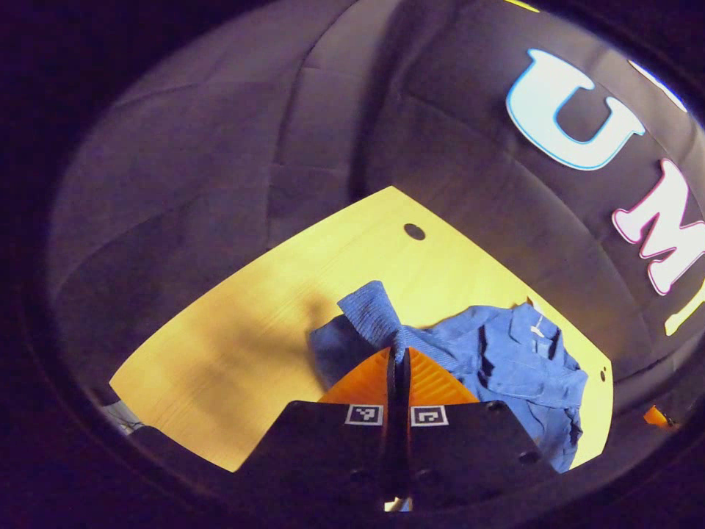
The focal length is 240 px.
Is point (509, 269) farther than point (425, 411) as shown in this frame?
Yes

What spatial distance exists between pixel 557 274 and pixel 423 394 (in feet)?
1.902

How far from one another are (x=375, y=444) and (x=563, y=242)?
58.3 cm

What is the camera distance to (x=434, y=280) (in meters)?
0.408

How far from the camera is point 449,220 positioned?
21.48 inches

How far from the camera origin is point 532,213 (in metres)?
0.402

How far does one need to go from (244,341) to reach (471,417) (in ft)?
0.830

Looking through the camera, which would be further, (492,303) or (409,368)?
(492,303)

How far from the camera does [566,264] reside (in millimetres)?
386

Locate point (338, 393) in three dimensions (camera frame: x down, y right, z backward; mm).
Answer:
(62, -8, -87)

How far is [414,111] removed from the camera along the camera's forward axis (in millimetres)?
398

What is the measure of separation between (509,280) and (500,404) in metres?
0.554

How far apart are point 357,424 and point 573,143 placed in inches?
22.37

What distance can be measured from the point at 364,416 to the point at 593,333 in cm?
75.7

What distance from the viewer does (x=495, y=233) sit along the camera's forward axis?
0.492 metres

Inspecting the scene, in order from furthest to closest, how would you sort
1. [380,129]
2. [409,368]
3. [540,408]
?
1. [380,129]
2. [540,408]
3. [409,368]

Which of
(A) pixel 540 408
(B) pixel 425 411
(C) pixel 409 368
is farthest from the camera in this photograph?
(A) pixel 540 408

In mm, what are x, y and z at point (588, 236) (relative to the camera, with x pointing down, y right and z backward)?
(-78, 513, -318)

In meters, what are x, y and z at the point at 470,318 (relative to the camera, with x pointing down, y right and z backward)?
(0.106, 0.199, -0.356)

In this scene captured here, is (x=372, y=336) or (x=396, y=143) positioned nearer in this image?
(x=372, y=336)

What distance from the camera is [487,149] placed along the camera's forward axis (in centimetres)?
38.8

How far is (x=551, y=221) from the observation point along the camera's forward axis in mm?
375

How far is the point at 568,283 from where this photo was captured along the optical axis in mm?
398
